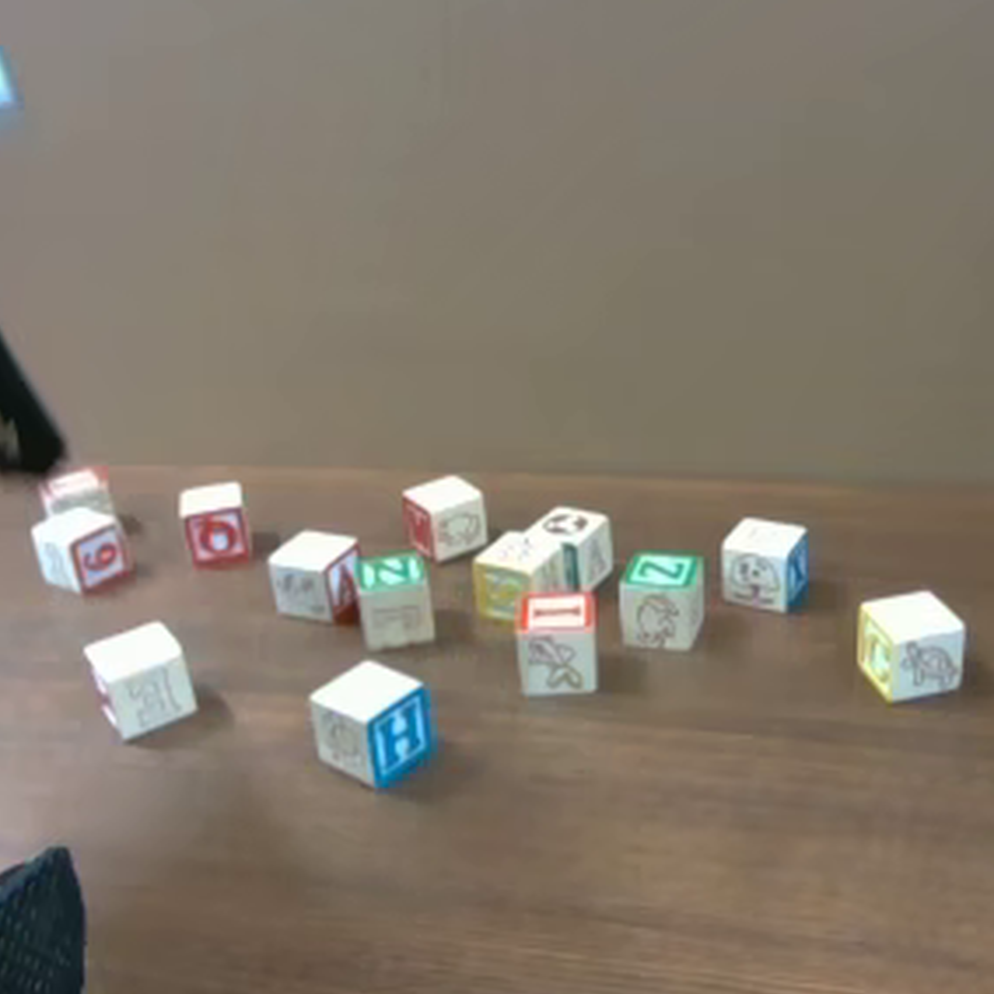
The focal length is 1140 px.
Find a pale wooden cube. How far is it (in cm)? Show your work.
Location: (138, 666)
Edge pixels: (126, 632), (157, 725)
Size in the image = √((157 − 126)² + (725 − 632)²) = 98 px
Actual size ≈ 3.9 cm
Depth = focal length × actual size / size in the image = 1140 × 3.9 / 98 = 45.4 cm
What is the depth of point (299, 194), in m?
0.613
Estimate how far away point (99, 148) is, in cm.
62.3
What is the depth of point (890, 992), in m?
0.316
